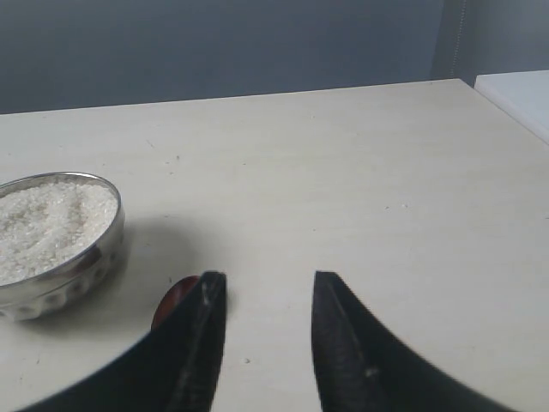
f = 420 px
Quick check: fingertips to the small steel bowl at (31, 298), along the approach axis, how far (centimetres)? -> 13.9 centimetres
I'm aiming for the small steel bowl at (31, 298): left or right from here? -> Left
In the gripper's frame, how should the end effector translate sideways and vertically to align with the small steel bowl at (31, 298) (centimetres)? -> 15.8 centimetres left, 9.5 centimetres down
